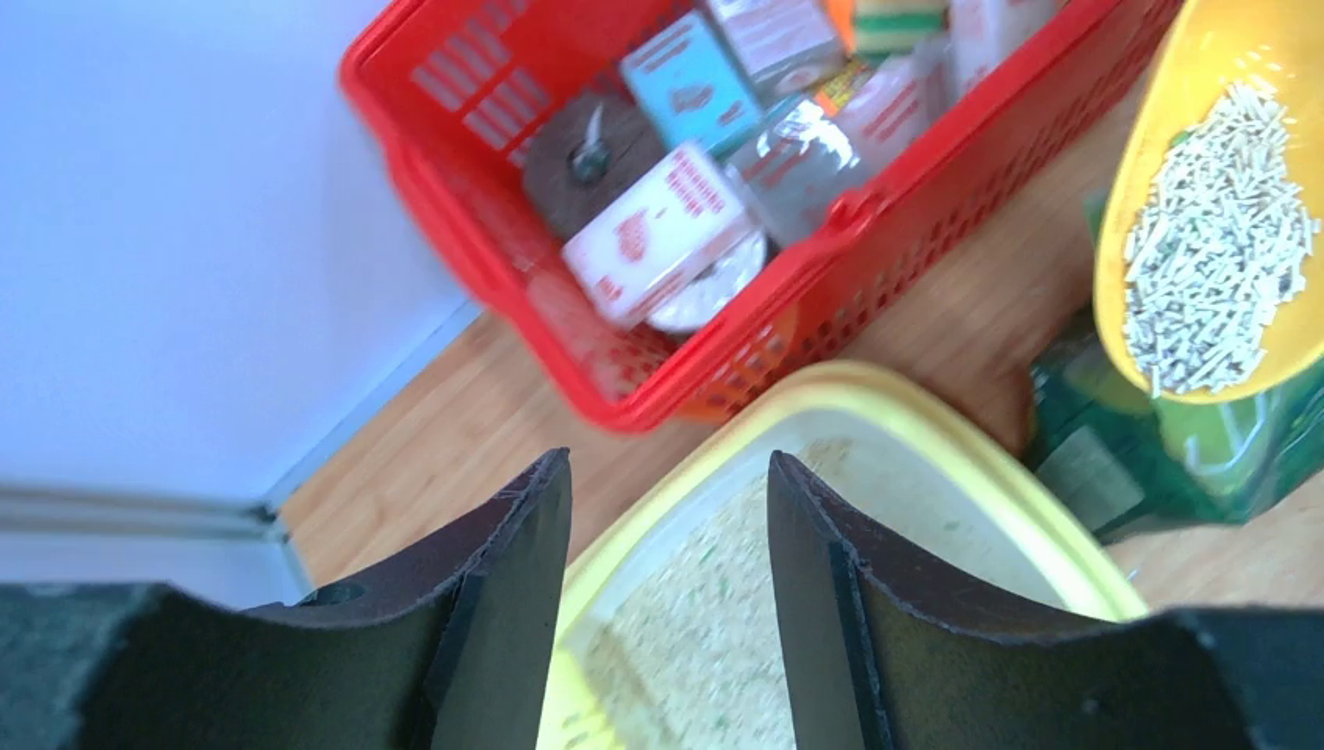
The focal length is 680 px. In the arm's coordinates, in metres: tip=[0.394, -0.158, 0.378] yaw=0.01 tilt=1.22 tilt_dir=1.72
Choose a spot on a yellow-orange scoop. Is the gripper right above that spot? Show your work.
Yellow-orange scoop: at (1238, 39)
Spot straight below the gripper: (849, 554)
Gap right in the image: about 0.134 m
Gap up in the image: about 0.098 m
Image right, in the arm's axes = (cos(yaw), sin(yaw)) = (cos(0.01), sin(0.01)) = (1.000, 0.010)
Image up, in the arm's axes = (-sin(yaw), cos(yaw)) = (-0.010, 1.000)
Move = gap right * image right + gap up * image up = 0.134 * (1.000, 0.010) + 0.098 * (-0.010, 1.000) = (0.133, 0.099) m
New position = tip + move = (0.394, -0.158) + (0.133, 0.099) = (0.527, -0.059) m
Distance to move = sqrt(0.133^2 + 0.099^2) = 0.166 m
Lined up (within 0.02 m)? 0.166 >= 0.02, so no
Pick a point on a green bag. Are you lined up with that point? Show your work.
Green bag: at (1106, 469)
Spot straight below the gripper: (849, 554)
Gap right in the image: about 0.145 m
Gap up in the image: about 0.036 m
Image right, in the arm's axes = (cos(yaw), sin(yaw)) = (cos(0.01), sin(0.01)) = (1.000, 0.010)
Image up, in the arm's axes = (-sin(yaw), cos(yaw)) = (-0.010, 1.000)
Move = gap right * image right + gap up * image up = 0.145 * (1.000, 0.010) + 0.036 * (-0.010, 1.000) = (0.145, 0.037) m
New position = tip + move = (0.394, -0.158) + (0.145, 0.037) = (0.539, -0.121) m
Distance to move = sqrt(0.145^2 + 0.037^2) = 0.150 m
Lined up (within 0.02 m)? 0.150 >= 0.02, so no
